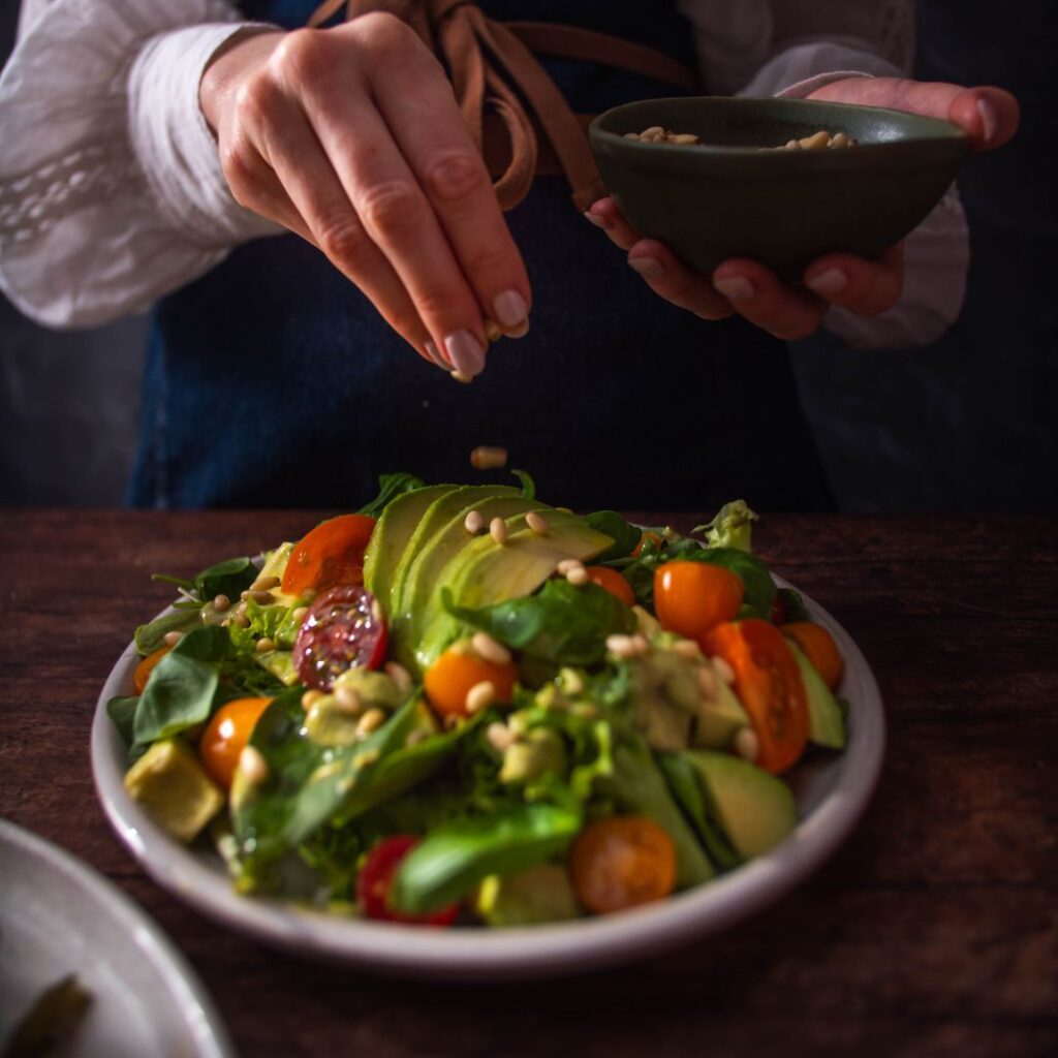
Question: I'd like the distance from the camera to the salad. (in cm) Round it. Digits only.
Answer: 56

Question: the camera and the spot at (450, 300) less than 40 centimeters apart?
Answer: no

Question: Between the orange cherry tomato at (765, 688) and the salad at (478, 710), what's the distance? (in cm) Round it. Digits only.
Answer: 10

Question: How big is the depth gap between the spot at (955, 754) and the white plate at (518, 945)? (in cm) Round it. Digits only.
Answer: 14

Question: How far back from the lens is the red cherry tomato at (340, 635)? (in cm) Round it. Digits only.
Answer: 62

